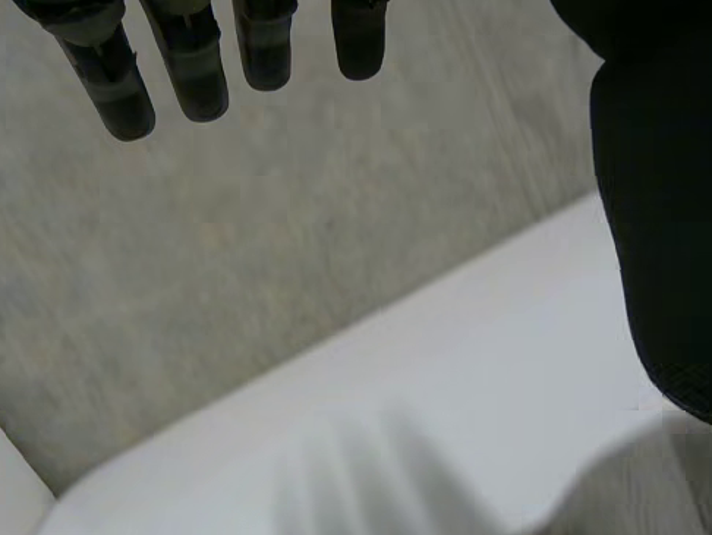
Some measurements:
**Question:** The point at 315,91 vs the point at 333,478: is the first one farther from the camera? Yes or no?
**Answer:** Yes.

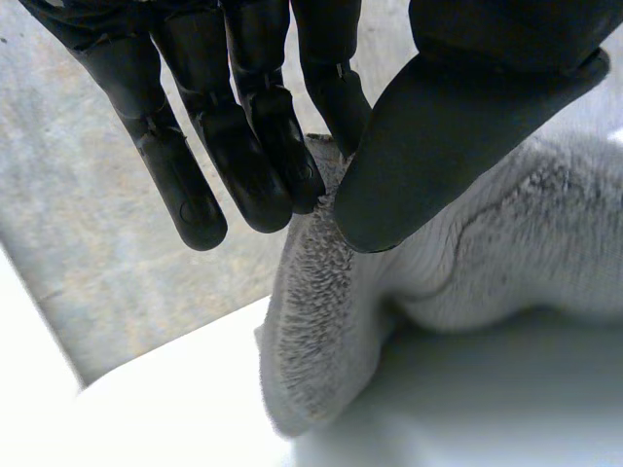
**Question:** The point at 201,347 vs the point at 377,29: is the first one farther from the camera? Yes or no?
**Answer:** No.

